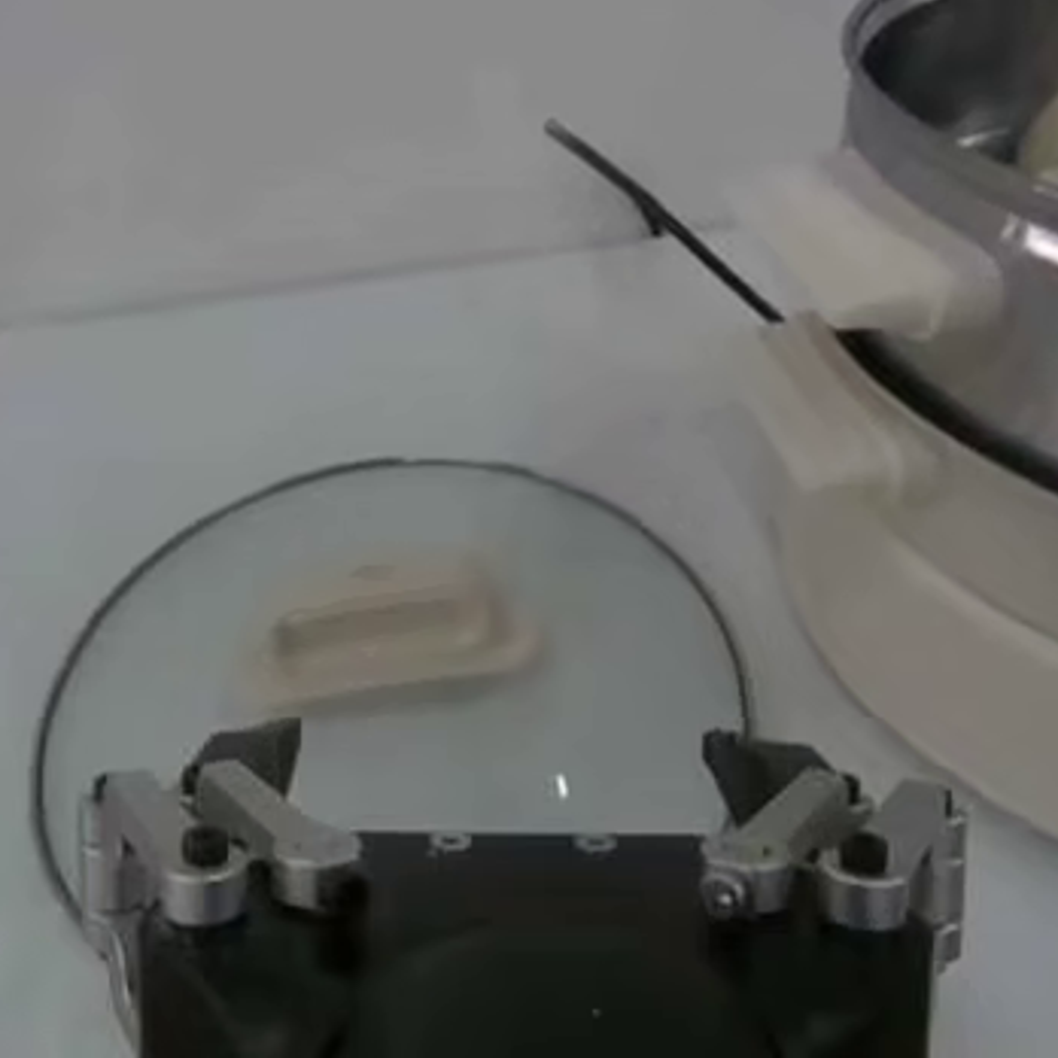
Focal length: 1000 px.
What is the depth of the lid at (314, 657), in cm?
42.1
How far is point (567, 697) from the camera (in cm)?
39.9
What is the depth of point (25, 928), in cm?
34.5
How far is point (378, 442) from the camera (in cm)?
52.3
